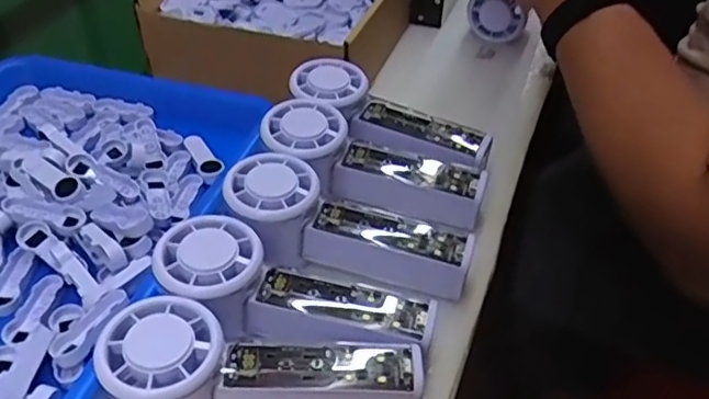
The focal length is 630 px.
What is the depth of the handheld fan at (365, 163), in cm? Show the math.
Edge pixels: (260, 122), (477, 217)
Actual size: about 16.1 cm
Apparent size = sqrt((477 - 260)^2 + (217 - 122)^2) = 237 px
Depth = focal length * actual size / apparent size = 630 * 16.1 / 237 = 42.8 cm
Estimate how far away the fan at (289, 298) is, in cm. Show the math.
Edge pixels: (164, 234), (423, 346)
Actual size: about 15.3 cm
Apparent size = sqrt((423 - 164)^2 + (346 - 234)^2) = 282 px
Depth = focal length * actual size / apparent size = 630 * 15.3 / 282 = 34.2 cm
